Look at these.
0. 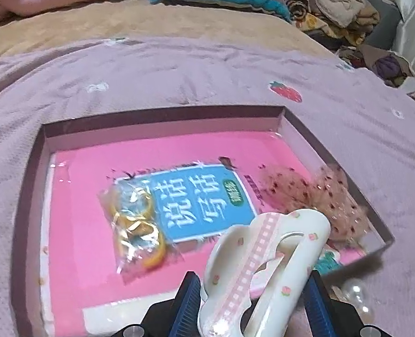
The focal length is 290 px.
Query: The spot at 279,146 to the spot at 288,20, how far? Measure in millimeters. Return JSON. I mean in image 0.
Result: {"answer_mm": 1084}
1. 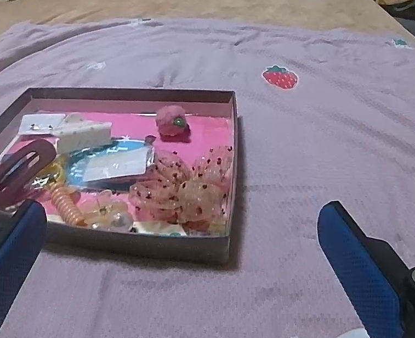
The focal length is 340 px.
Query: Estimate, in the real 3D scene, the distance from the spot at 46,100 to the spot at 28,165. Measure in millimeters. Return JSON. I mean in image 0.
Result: {"answer_mm": 175}
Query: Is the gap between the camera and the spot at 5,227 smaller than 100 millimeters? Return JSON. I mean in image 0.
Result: {"answer": false}
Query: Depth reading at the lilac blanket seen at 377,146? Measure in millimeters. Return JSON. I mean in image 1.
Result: {"answer_mm": 379}
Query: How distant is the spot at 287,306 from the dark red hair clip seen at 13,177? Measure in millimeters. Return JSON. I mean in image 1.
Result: {"answer_mm": 288}
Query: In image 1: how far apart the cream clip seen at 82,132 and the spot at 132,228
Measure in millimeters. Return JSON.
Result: {"answer_mm": 134}
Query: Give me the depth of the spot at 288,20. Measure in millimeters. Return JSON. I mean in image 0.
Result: {"answer_mm": 1164}
